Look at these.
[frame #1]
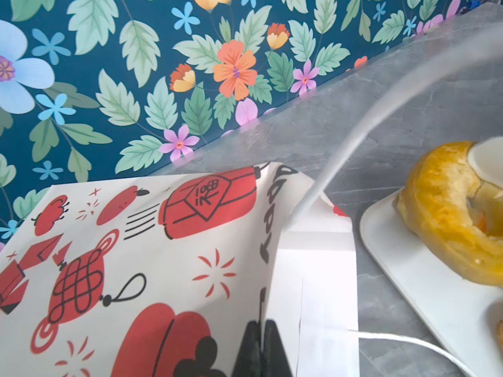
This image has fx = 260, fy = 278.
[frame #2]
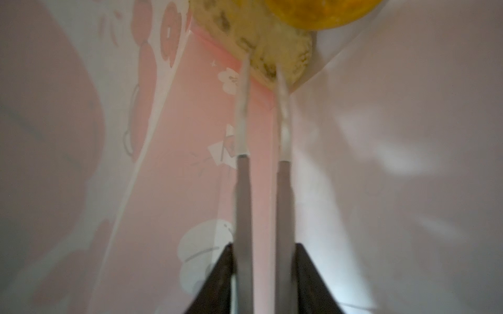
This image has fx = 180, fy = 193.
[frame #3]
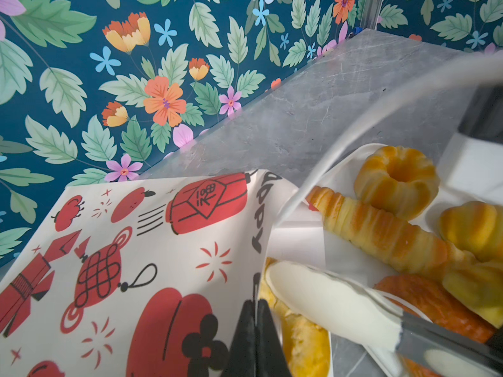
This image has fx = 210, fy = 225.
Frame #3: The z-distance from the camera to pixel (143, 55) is 32.7 centimeters.
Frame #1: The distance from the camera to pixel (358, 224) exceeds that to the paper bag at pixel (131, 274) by 12.8 centimeters.
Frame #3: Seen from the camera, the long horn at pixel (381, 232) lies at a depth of 23.0 centimeters.
